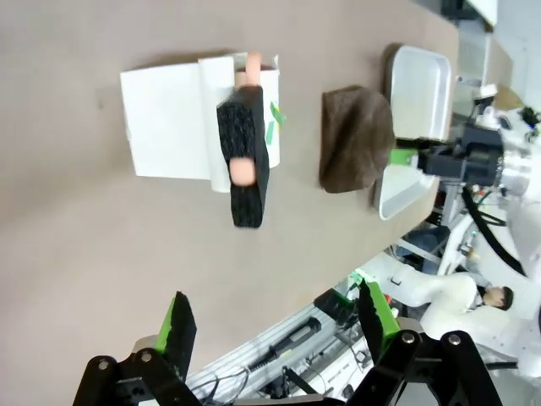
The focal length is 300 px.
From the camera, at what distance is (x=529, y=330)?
59.2 cm

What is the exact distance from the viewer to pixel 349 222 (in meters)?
0.59

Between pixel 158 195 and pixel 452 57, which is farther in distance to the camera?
pixel 452 57

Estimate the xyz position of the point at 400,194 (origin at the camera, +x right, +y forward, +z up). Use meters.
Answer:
(0.297, 0.693, 0.056)

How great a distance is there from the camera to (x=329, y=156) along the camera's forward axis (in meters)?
0.45

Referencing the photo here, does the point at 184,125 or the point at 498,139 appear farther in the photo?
the point at 498,139

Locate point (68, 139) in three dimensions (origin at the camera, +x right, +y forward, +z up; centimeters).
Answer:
(-18.4, 22.0, 7.0)

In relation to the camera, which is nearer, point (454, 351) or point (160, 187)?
point (454, 351)

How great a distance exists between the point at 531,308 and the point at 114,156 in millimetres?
4454

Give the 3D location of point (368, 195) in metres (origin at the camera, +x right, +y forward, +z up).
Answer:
(0.188, 0.603, 0.046)

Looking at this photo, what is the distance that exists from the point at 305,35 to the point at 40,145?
32.6 cm

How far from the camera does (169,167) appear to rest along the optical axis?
0.27 meters

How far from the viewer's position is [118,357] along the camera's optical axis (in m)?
0.34

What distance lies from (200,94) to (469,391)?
0.24 meters

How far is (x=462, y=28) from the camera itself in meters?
2.65

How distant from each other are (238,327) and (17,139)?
42.3cm

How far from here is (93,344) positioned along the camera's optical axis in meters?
0.31

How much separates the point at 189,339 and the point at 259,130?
124mm

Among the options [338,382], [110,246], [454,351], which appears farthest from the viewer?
[338,382]

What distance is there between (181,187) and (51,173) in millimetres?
141

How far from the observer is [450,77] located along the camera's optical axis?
0.64 m

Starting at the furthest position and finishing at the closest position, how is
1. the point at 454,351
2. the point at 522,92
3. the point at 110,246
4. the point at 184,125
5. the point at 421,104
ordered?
the point at 522,92
the point at 421,104
the point at 110,246
the point at 184,125
the point at 454,351

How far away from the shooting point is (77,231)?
0.841 feet
